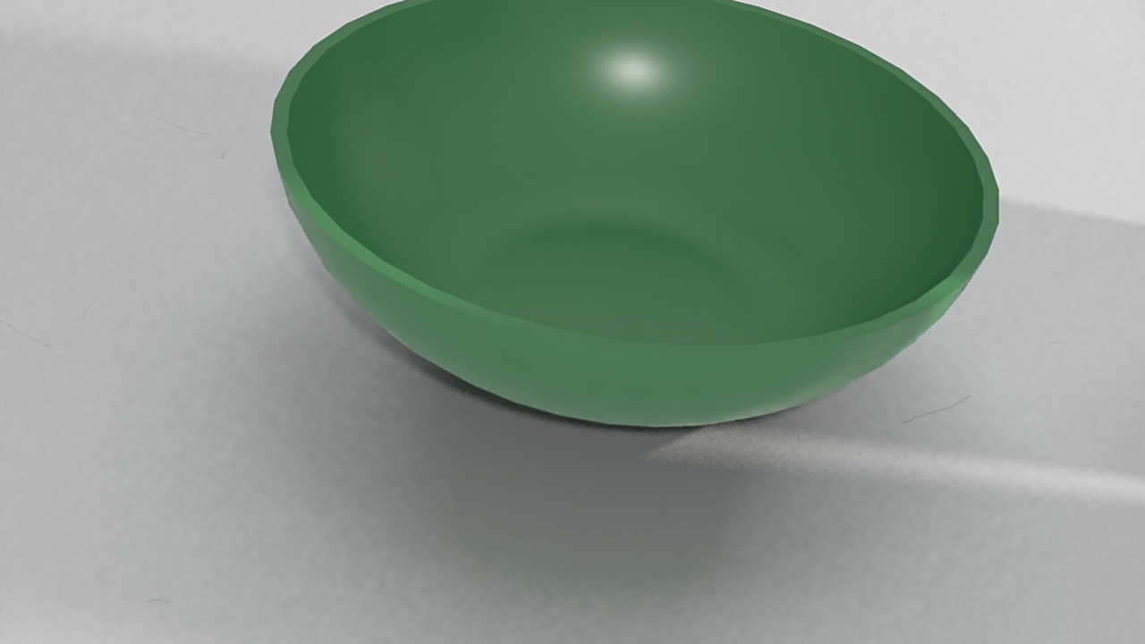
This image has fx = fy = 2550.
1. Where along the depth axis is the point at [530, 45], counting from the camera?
53.1 cm.
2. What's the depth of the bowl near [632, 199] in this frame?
52.8 cm.
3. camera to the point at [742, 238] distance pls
52.0 cm.
